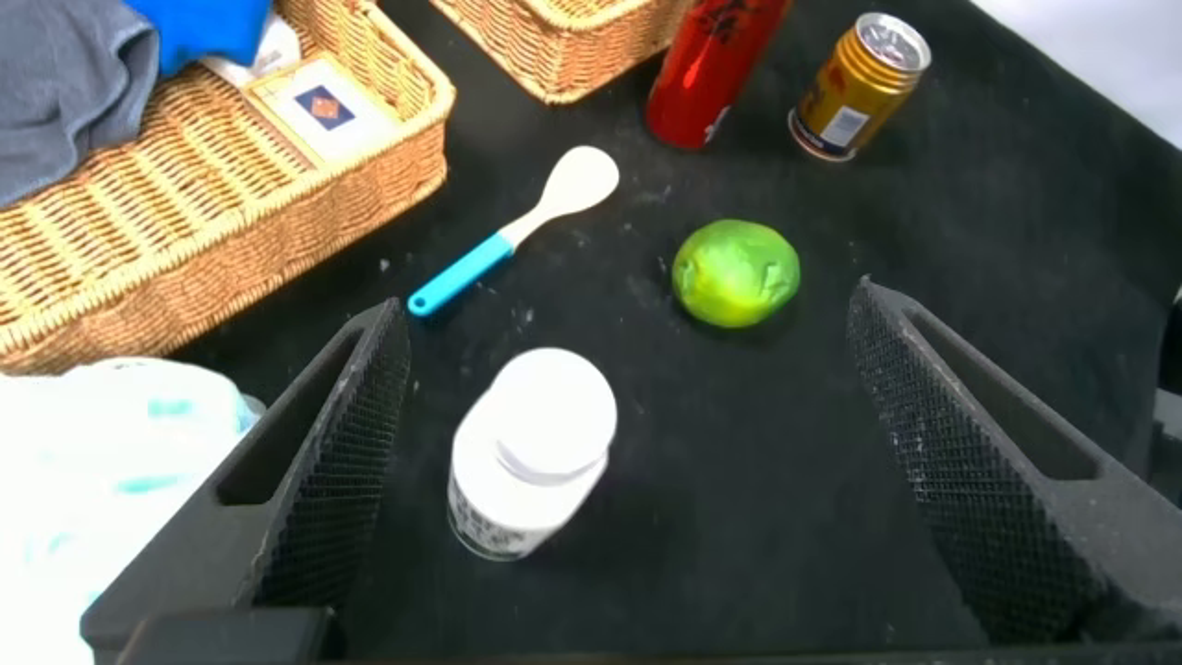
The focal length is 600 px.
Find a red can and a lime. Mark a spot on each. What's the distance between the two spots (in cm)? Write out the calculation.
Red can: pixel (728, 26), depth ≈ 36.9 cm
Lime: pixel (735, 265), depth ≈ 34.5 cm
Offset in the image plane ≈ 15.1 cm
Depth offset = 36.9 − 34.5 = 2.4 cm
Distance = √(offset in the image plane² + depth offset²) = √(15.1² + 2.4²) = 15.3 cm
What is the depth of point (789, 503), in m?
0.343
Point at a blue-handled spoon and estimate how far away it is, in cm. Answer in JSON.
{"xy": [584, 176], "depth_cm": 41.2}
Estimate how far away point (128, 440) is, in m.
0.197
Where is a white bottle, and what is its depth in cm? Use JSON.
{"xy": [536, 433], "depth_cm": 17.9}
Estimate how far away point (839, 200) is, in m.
0.469
